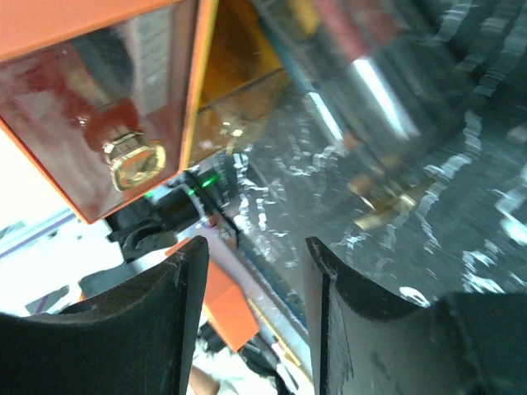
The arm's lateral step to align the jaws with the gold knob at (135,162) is fifty-four millimetres left.
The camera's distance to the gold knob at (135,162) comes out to one hundred sixty-three millimetres.
